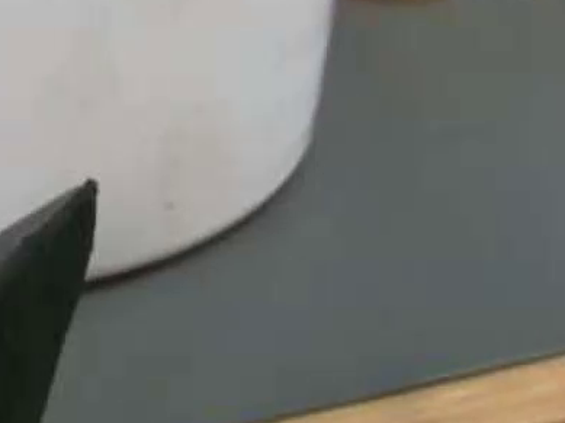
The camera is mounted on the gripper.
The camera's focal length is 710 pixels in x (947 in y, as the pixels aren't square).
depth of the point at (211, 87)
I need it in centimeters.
About 17.2 cm.
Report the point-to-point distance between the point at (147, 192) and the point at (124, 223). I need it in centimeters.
They're about 0.8 cm apart.
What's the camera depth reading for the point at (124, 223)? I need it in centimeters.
17.6 cm.
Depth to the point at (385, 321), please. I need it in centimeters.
Looks like 17.9 cm.
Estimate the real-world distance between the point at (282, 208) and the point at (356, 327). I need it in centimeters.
Best guess: 5.1 cm.
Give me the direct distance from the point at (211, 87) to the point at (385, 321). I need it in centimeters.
I get 6.2 cm.
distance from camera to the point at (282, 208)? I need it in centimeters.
21.8 cm.
